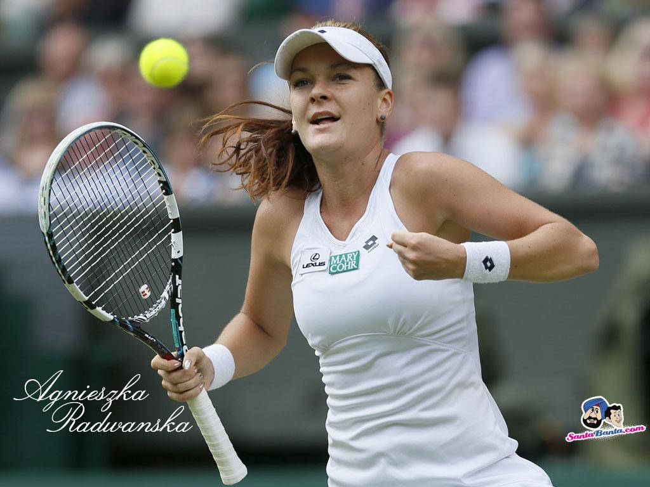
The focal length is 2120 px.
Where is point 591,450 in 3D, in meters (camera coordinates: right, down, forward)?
(1.41, 1.09, 11.19)

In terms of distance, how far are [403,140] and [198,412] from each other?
718 centimetres

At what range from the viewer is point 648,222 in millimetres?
11227

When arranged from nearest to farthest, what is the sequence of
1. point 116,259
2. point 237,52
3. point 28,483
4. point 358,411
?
point 358,411 → point 116,259 → point 28,483 → point 237,52

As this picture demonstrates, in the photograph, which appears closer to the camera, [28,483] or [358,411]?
[358,411]

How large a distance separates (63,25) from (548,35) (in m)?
4.51

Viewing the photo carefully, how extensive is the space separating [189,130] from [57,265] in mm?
7734

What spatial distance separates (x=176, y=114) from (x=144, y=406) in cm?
304

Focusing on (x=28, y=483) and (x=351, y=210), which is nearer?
(x=351, y=210)

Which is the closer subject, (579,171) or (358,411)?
(358,411)

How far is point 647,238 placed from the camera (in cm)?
1116

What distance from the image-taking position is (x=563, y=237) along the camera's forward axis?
567 cm

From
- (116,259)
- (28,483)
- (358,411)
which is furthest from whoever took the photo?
(28,483)

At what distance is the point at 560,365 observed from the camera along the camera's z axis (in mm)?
11242

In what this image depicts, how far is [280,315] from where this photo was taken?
709 cm

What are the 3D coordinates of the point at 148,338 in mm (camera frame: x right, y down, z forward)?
(-538, 292, 6480)

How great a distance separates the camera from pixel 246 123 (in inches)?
273

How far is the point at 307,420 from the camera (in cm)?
1180

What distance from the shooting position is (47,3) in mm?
17641

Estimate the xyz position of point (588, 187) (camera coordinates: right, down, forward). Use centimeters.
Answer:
(147, -31, 1188)

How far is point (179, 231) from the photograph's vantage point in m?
7.02

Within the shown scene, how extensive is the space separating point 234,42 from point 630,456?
5030mm

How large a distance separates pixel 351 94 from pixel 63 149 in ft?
2.85
